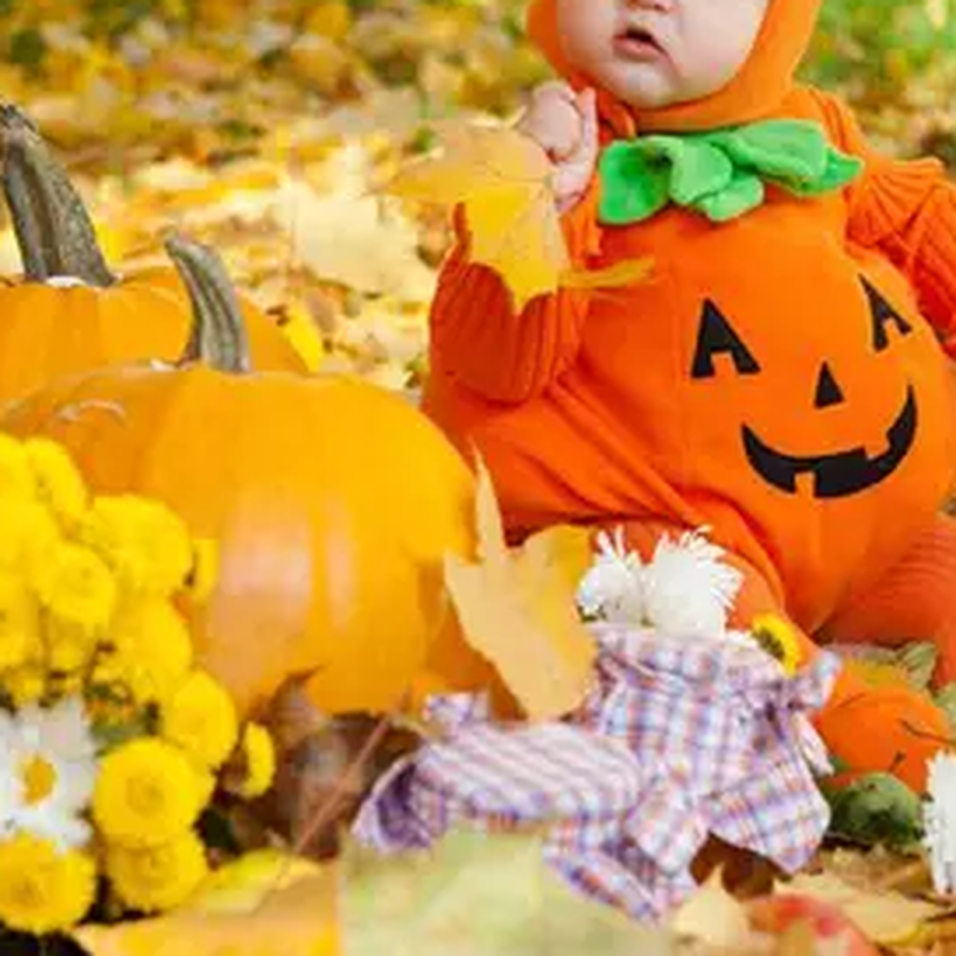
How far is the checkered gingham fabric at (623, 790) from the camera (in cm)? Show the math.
Opposite edges: (374, 784), (830, 823)
Physical span ≈ 31.5 cm
Span in the image = √((830 - 374)² + (823 - 784)²) = 458 px
Focal length ≈ 3030 px
Distance = focal length × physical span / span in the image = 3030 × 31.5 / 458 = 208.4 cm
